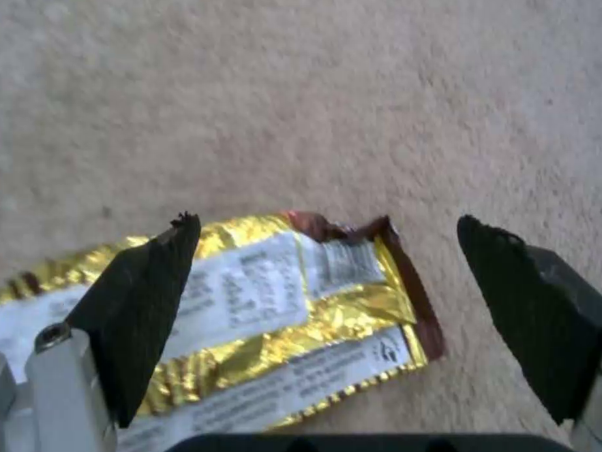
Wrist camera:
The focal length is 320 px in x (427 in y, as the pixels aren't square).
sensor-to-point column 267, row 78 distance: 7 inches
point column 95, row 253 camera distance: 5 inches
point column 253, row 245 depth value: 5 inches
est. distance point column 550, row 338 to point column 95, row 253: 6 inches
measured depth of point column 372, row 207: 7 inches
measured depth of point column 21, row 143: 5 inches
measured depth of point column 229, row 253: 5 inches
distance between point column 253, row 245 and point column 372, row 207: 3 inches
